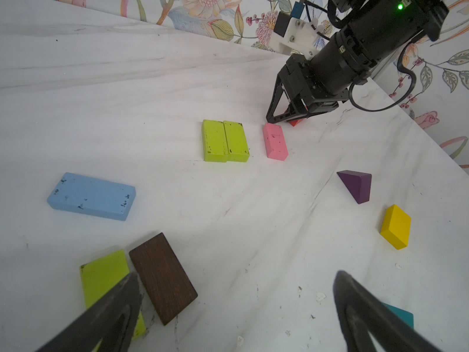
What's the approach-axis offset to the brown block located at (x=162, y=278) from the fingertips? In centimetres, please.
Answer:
4.5 centimeters
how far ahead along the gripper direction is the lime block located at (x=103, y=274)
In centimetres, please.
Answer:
4.0 centimeters
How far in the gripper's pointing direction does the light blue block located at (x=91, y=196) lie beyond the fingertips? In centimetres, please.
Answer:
8.9 centimeters
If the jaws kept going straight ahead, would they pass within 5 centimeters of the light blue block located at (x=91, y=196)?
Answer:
no
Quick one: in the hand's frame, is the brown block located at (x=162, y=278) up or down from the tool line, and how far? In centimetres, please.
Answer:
5.6 centimeters down
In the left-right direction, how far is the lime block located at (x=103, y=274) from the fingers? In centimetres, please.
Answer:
9.9 centimeters to the left
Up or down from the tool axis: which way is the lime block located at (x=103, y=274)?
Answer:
down
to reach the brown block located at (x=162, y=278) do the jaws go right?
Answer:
no
